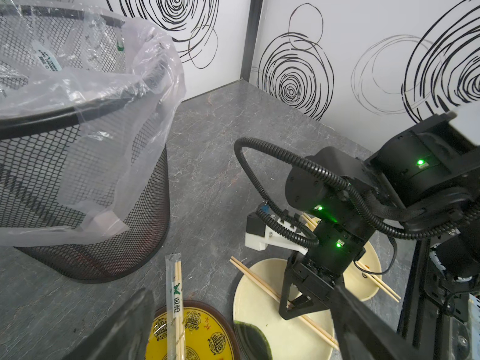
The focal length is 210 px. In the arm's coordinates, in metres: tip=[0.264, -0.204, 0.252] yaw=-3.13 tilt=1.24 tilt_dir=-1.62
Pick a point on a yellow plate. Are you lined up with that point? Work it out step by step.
Yellow plate: at (203, 338)
Where the gripper would land if it went straight down: (212, 355)
Gap right in the image ≈ -0.013 m
Gap up in the image ≈ 0.017 m
Image right, in the arm's axes = (cos(yaw), sin(yaw)) = (cos(-3.13), sin(-3.13)) = (-1.000, -0.012)
Image up, in the arm's axes = (-sin(yaw), cos(yaw)) = (0.012, -1.000)
Move = gap right × image right + gap up × image up = -0.013 × (-1.000, -0.012) + 0.017 × (0.012, -1.000) = (0.013, -0.017) m
Goal = tip + move = (0.264, -0.204) + (0.013, -0.017) = (0.277, -0.221) m
Distance to move = √(0.013² + (-0.017)²) = 0.021 m
Lined up (within 0.02 m)? 0.021 ≥ 0.02, so no
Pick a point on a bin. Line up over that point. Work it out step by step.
Bin: at (13, 190)
Where the gripper would land if it went straight down: (212, 355)
Gap right in the image ≈ -0.150 m
Gap up in the image ≈ 0.061 m
Image right, in the arm's axes = (cos(yaw), sin(yaw)) = (cos(-3.13), sin(-3.13)) = (-1.000, -0.012)
Image up, in the arm's axes = (-sin(yaw), cos(yaw)) = (0.012, -1.000)
Move = gap right × image right + gap up × image up = -0.150 × (-1.000, -0.012) + 0.061 × (0.012, -1.000) = (0.151, -0.059) m
Goal = tip + move = (0.264, -0.204) + (0.151, -0.059) = (0.415, -0.263) m
Distance to move = √(0.151² + (-0.059)²) = 0.162 m
Lined up already (within 0.02 m)? 0.162 ≥ 0.02, so no
